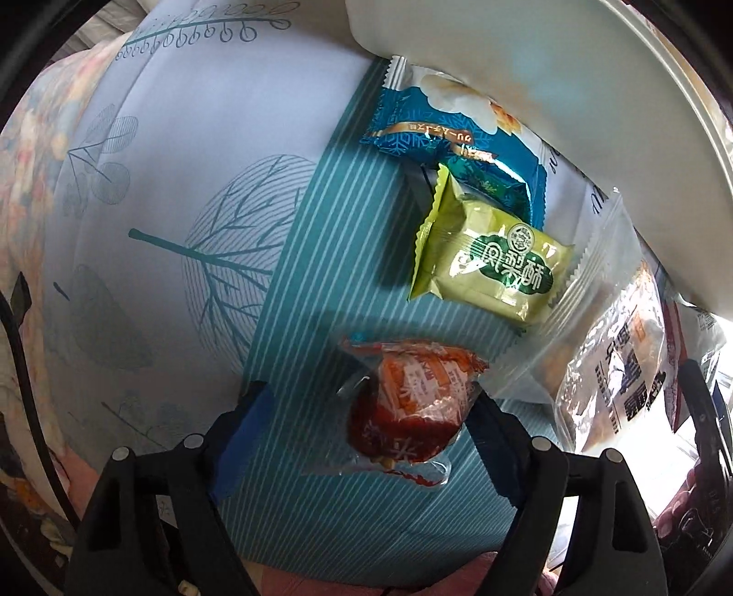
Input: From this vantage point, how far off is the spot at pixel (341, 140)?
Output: approx. 9.5 cm
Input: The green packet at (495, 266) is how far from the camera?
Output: approx. 9.0 cm
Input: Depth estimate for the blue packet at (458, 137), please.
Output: approx. 7.4 cm
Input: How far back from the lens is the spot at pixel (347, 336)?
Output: approx. 11.1 cm
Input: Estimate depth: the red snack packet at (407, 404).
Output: approx. 8.6 cm
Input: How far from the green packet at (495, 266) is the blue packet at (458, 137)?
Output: approx. 4.6 cm
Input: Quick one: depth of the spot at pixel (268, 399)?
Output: approx. 11.0 cm
